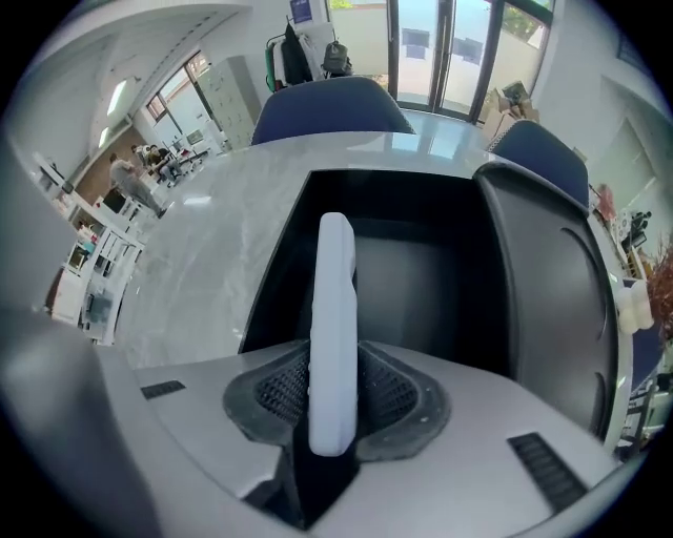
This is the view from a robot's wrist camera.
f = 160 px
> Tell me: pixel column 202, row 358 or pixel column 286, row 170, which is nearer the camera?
Pixel column 202, row 358 is nearer the lens.
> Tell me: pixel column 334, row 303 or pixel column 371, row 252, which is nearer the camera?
Pixel column 334, row 303 is nearer the lens.
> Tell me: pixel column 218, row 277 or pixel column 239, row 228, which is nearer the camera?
Pixel column 218, row 277 is nearer the lens.
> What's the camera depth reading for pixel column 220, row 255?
Looks like 16.2 centimetres.
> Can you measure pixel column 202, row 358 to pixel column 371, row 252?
Straight line: 19.2 centimetres.
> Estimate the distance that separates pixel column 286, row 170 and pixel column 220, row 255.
Straight line: 15.5 centimetres.
